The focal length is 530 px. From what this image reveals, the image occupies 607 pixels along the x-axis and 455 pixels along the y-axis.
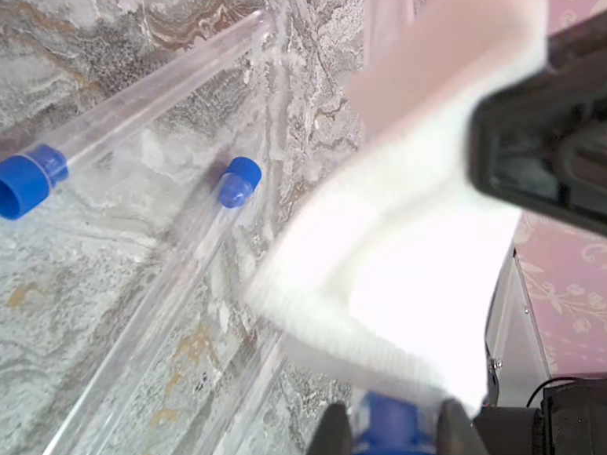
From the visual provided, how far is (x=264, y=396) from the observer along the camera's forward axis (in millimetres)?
268

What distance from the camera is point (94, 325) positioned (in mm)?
203

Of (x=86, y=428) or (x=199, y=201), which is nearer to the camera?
(x=86, y=428)

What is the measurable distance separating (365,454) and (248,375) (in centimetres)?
17.2

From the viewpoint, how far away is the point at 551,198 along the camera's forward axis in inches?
3.31

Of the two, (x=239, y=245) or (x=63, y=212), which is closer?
(x=63, y=212)

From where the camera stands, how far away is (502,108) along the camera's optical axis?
0.07 m

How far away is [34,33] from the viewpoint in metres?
0.19

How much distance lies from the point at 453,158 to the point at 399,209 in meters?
0.01

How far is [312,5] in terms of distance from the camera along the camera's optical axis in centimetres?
33.1

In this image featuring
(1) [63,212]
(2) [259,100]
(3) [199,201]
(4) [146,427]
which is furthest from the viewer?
(2) [259,100]

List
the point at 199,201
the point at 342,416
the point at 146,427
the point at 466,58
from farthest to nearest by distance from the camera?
the point at 199,201, the point at 146,427, the point at 342,416, the point at 466,58

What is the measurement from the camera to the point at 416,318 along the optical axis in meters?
0.10

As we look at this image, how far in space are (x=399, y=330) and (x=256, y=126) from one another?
198 millimetres

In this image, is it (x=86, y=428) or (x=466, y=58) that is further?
(x=86, y=428)

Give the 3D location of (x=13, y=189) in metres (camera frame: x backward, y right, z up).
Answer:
(-0.167, -0.080, 0.012)

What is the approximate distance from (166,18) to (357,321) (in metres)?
0.19

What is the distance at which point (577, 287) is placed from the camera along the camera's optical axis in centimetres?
68.7

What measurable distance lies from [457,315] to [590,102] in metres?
0.05

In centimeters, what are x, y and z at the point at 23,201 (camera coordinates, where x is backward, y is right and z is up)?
(-17.0, -7.8, 0.9)

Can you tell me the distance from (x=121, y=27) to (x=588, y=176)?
0.627 feet

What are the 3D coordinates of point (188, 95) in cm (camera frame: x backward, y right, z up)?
(-24.2, -4.9, 5.6)

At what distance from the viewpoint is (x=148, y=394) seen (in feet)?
0.72
